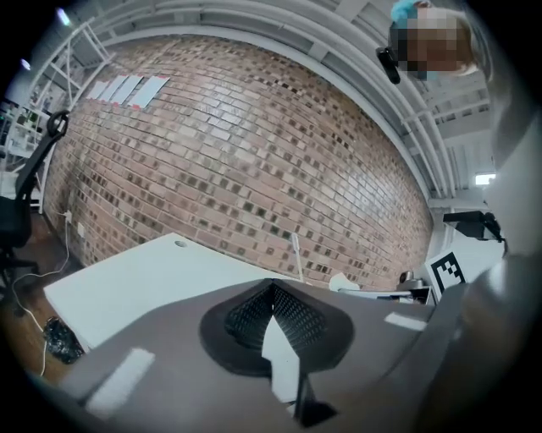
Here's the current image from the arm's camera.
> checking depth order, point <238, 298> or point <329, 107> nearer the camera? Format: JSON
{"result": "point <238, 298>"}
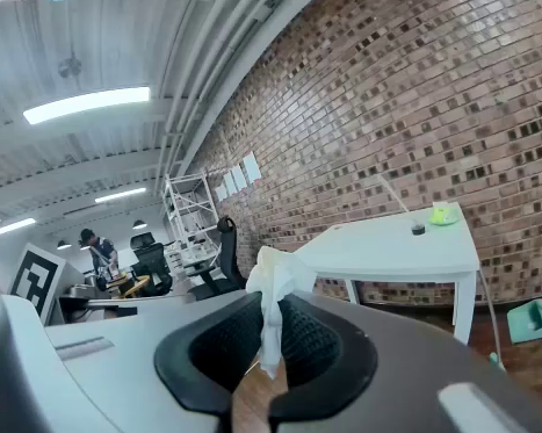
> checking depth order, point <163, 254> or point <405, 254> nearer the camera? Format: JSON
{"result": "point <405, 254>"}
